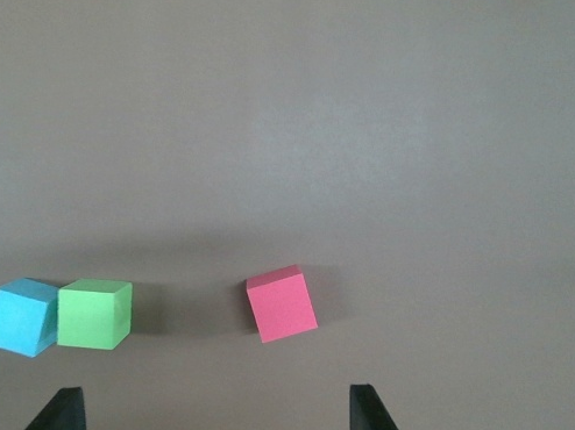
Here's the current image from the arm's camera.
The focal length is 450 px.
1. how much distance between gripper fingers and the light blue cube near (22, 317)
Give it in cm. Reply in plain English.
The distance from the fingertips to the light blue cube near (22, 317) is 38.0 cm.
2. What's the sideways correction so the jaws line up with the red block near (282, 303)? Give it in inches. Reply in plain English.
Laterally, the red block near (282, 303) lies away from the gripper tips by 1.9 in to the right.
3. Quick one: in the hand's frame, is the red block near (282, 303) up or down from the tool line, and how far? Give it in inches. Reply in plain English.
The up/down move of the end effector in its own frame that lines it up with the red block near (282, 303) is 2.1 in down.
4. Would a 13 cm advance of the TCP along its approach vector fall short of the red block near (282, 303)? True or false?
True.
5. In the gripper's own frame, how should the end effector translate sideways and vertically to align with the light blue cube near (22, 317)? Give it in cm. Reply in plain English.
The sideways and vertical offset from the gripper's axis to the light blue cube near (22, 317) is 22.2 cm to the left and 6.9 cm down.
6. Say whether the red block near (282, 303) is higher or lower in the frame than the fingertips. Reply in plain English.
In the frame, the red block near (282, 303) appears higher than the fingertips.
